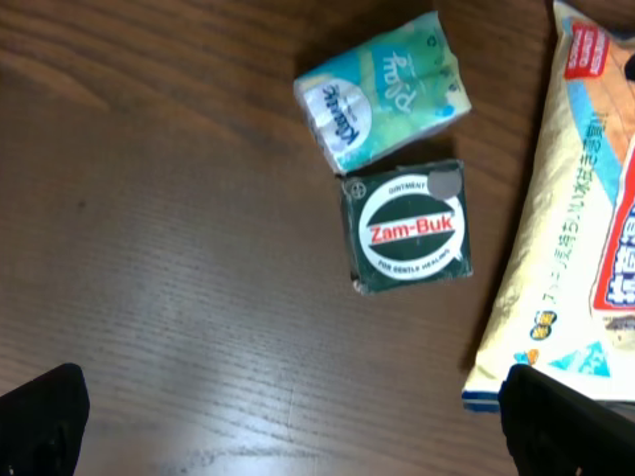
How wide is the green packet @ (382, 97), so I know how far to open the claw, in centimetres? 5.1 cm
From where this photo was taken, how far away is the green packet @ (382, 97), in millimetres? 203 mm
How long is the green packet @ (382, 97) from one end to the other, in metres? 0.077 m
